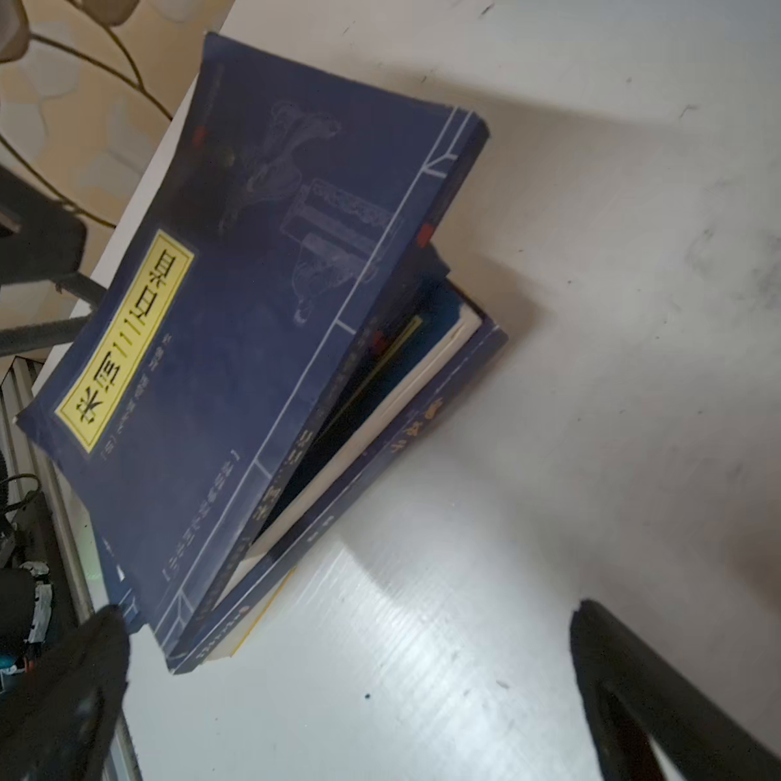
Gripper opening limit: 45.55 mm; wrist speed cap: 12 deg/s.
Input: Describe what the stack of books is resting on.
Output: The stack of books is resting on a white, slightly scuffed surface.
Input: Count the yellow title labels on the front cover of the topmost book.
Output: There is one yellow title label on the front cover.
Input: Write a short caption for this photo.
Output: Blue books stacked on a white table
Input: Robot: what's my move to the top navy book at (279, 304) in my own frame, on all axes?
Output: left 2.2 centimeters / up 4.3 centimeters / forward 8.4 centimeters
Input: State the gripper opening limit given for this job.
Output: The gripper opening limit is 45.55 mm.
